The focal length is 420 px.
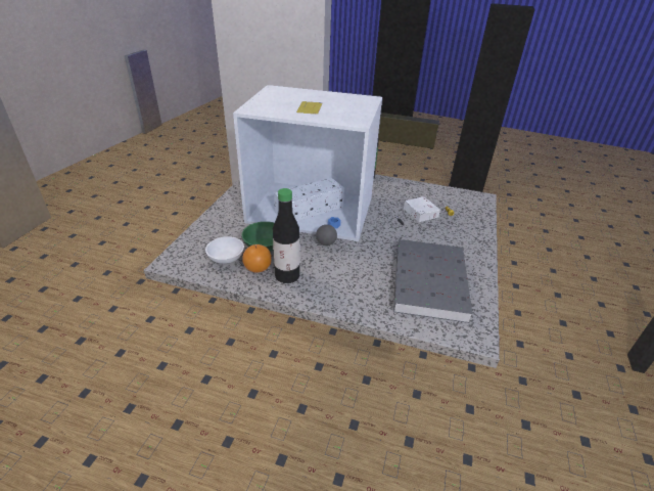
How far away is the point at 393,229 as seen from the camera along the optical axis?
1199mm

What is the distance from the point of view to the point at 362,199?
3.510 feet

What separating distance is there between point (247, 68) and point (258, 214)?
1406 millimetres

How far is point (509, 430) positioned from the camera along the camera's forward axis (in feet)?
5.172

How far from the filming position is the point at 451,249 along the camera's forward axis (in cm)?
108.5

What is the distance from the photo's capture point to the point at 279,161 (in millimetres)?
1333

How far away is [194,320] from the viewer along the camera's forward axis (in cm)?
196.3

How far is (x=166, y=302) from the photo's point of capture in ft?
6.734

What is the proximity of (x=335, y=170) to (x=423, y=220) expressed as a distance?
0.309 metres

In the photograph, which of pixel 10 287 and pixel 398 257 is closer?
pixel 398 257

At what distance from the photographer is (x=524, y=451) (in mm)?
1512

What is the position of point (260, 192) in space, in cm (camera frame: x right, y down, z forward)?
(-20.0, -15.8, 126.4)

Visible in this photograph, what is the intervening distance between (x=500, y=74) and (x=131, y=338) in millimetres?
2429

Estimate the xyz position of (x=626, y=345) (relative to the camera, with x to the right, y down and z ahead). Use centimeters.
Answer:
(136.9, 45.5, 192.8)

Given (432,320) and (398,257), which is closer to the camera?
(432,320)

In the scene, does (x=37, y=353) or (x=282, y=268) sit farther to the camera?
(x=37, y=353)

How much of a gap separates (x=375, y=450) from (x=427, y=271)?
32.57 inches

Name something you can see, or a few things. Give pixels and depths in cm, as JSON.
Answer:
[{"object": "book", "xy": [431, 281], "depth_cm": 98.0}, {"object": "card", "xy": [310, 107], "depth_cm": 105.8}, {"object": "bowl", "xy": [225, 250], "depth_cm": 109.1}, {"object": "box", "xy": [421, 209], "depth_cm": 123.9}]
